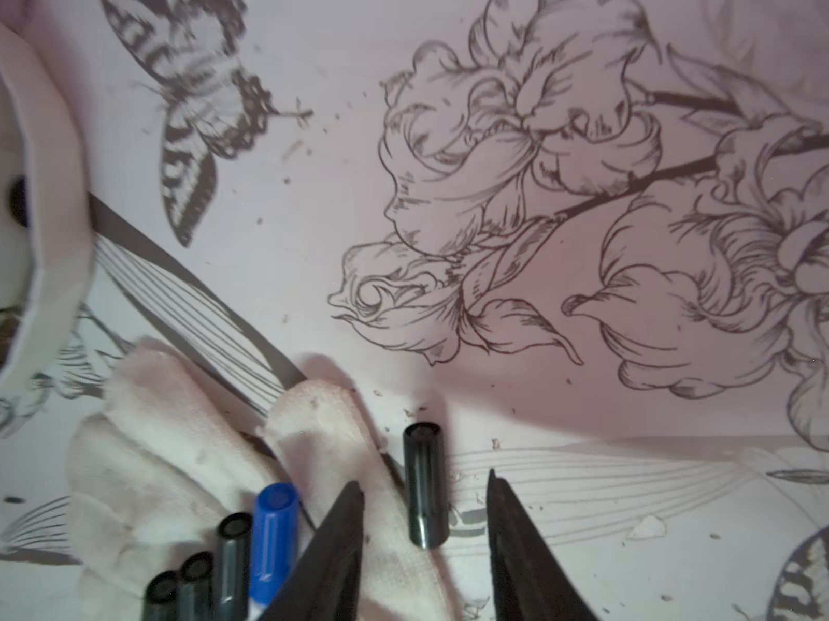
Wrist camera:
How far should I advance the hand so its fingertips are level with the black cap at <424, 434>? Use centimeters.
2.1 cm ahead.
